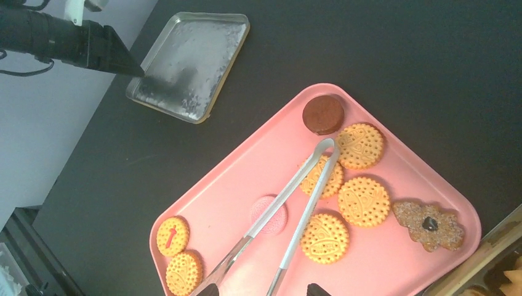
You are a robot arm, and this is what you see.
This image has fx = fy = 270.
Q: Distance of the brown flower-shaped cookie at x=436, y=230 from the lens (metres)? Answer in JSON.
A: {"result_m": 0.219}
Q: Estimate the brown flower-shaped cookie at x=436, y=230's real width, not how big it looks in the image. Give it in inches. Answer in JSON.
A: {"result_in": 1.3}
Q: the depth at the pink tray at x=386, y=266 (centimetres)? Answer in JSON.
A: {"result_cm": 23.2}
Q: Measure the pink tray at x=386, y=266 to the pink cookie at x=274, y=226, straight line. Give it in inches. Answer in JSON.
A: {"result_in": 4.3}
